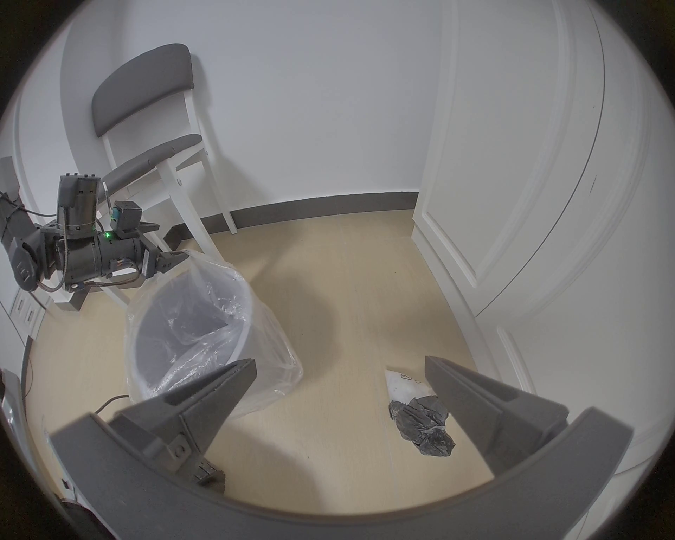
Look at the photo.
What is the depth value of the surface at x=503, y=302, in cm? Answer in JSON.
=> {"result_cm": 27.1}
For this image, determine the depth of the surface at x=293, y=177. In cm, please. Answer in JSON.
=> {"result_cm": 65.2}
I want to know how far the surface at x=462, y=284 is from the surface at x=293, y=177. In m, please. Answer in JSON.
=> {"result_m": 0.677}
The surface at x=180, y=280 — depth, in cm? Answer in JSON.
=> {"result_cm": 26.5}
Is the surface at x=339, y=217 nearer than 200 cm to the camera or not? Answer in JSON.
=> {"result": true}
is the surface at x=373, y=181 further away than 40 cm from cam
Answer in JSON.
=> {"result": true}
